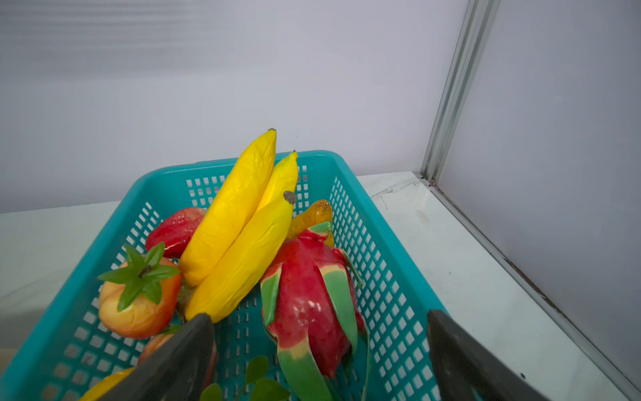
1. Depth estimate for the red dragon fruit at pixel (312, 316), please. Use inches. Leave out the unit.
6.9
